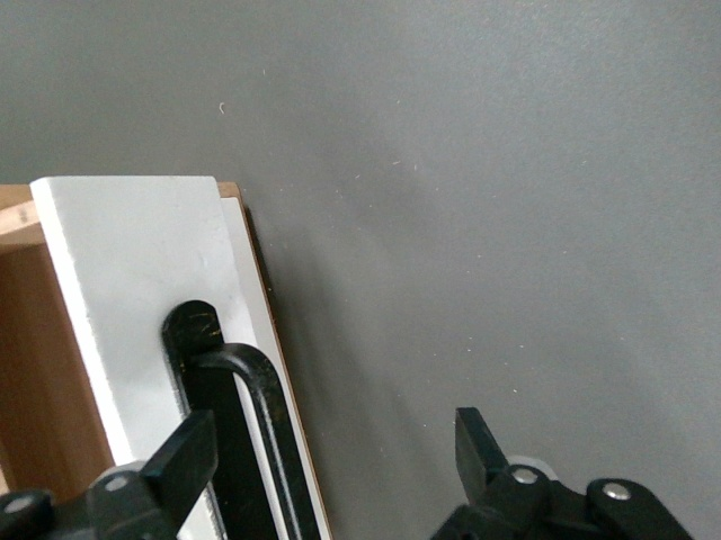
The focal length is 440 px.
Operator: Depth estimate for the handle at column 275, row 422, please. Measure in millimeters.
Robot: 168 millimeters
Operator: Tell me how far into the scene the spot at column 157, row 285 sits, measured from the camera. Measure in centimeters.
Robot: 17.4 centimeters
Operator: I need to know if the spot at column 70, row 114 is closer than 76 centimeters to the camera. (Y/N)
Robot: Y
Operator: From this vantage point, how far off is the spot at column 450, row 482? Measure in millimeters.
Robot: 325 millimeters
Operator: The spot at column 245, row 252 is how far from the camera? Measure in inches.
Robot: 13.0 inches
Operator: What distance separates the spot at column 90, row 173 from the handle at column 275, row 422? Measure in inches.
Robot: 14.0 inches
